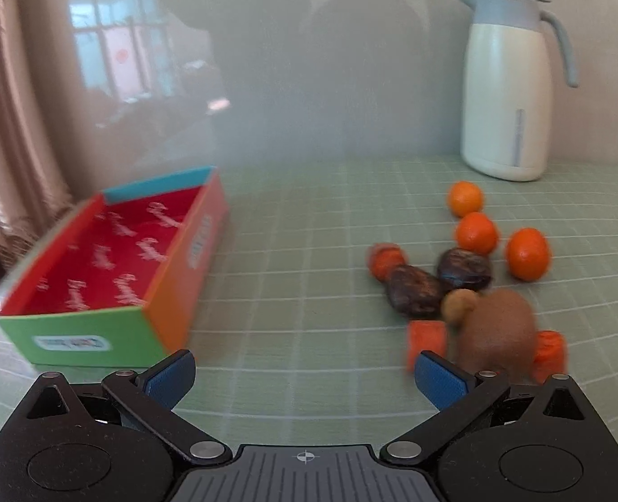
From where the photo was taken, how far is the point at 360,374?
19.4cm

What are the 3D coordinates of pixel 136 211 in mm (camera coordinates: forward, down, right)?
(393, -54, -223)

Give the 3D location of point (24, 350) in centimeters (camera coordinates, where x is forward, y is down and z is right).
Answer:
(19.9, 8.0, -24.2)

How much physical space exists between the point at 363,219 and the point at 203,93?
0.350 m

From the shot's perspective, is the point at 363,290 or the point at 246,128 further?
the point at 246,128

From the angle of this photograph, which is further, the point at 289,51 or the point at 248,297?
the point at 289,51

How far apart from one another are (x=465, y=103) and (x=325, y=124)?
218mm

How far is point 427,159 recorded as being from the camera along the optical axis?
47.3 centimetres

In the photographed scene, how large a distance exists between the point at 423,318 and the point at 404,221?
14.0 centimetres

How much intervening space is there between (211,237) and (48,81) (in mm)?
564

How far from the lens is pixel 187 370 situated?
0.119 m

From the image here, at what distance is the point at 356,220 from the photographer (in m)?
0.348

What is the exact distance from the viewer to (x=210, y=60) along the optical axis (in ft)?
1.501

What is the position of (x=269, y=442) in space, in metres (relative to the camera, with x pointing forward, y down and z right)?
(0.162, 0.104, -0.022)

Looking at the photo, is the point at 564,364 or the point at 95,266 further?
the point at 95,266

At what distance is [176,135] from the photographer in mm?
529

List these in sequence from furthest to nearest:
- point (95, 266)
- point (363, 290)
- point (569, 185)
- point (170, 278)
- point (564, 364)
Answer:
point (569, 185) > point (95, 266) > point (363, 290) > point (170, 278) > point (564, 364)

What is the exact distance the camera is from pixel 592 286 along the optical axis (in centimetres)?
21.7

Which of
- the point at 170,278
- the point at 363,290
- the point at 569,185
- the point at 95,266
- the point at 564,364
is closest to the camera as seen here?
the point at 564,364

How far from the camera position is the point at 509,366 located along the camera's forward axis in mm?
156

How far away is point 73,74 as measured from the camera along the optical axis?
45.9 cm

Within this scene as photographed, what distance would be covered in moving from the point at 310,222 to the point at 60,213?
54.4 centimetres

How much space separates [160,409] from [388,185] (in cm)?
38.6
